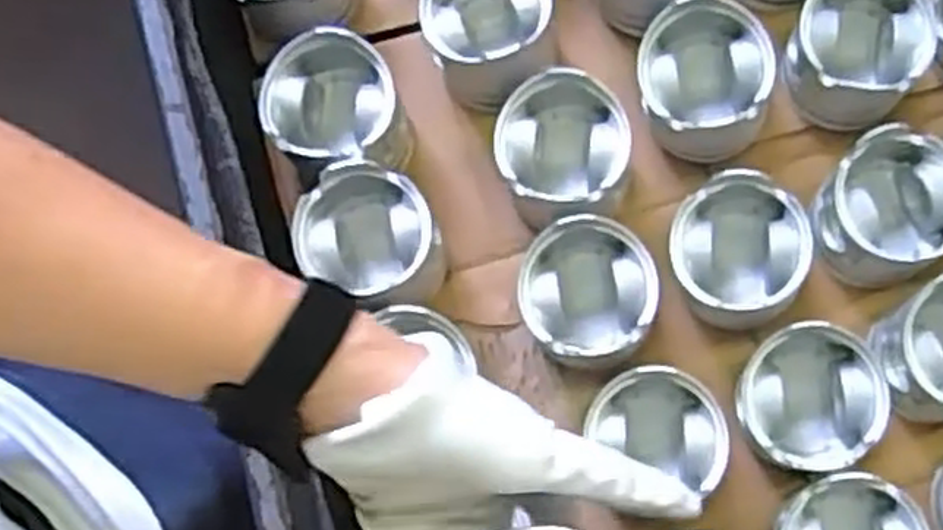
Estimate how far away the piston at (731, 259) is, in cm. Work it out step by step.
Edges: (740, 169), (740, 330)
True size ≈ 11.3 cm
Size in the image = 330 − 169 = 161 px
Focal length ≈ 1030 px
Distance = focal length × true size ÷ size in the image = 1030 × 11.3 ÷ 161 = 72.3 cm
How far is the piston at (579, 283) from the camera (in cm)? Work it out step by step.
Edges: (588, 213), (588, 370)
True size ≈ 10.8 cm
Size in the image = 370 − 213 = 157 px
Distance = focal length × true size ÷ size in the image = 1030 × 10.8 ÷ 157 = 70.9 cm
